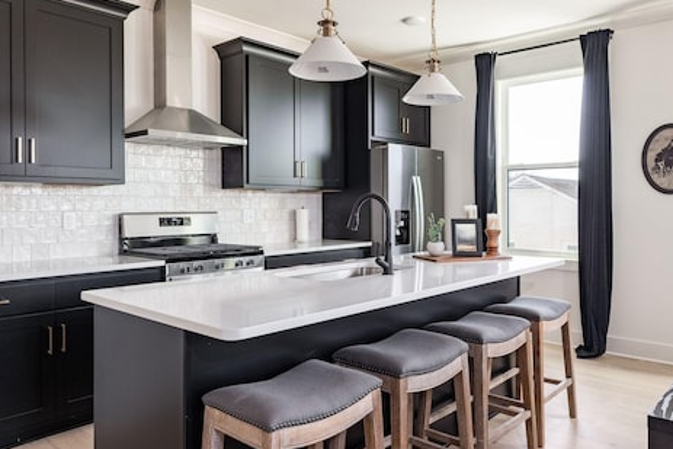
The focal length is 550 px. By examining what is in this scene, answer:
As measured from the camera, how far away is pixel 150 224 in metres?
4.00

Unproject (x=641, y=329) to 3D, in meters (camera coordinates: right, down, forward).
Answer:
(2.48, 0.85, 4.35)

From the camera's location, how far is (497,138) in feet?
17.2

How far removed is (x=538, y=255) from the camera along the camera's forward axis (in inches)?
200

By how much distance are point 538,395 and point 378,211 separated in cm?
246

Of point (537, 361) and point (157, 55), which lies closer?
point (537, 361)

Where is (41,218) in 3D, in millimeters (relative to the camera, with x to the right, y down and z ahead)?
(-1848, -40, 3518)

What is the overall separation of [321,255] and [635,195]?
8.62 ft

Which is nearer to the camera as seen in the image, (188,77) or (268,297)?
(268,297)

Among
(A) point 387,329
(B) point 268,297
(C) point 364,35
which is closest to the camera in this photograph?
(B) point 268,297

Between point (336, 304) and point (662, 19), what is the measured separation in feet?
12.8

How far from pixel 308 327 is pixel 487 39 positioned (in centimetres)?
391

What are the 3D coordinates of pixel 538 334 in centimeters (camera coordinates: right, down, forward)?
(106, 58, 283)

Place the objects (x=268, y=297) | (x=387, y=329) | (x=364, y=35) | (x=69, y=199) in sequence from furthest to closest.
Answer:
1. (x=364, y=35)
2. (x=69, y=199)
3. (x=387, y=329)
4. (x=268, y=297)

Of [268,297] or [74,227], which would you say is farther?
[74,227]

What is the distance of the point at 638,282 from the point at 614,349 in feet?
1.99

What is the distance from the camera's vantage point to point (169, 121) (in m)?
3.72

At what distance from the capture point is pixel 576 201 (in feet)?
15.7

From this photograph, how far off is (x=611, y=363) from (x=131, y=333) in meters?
3.76

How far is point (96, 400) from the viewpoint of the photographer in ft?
6.97

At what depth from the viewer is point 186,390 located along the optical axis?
69.4 inches

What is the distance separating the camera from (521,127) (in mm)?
5181

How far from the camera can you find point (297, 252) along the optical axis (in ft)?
14.2
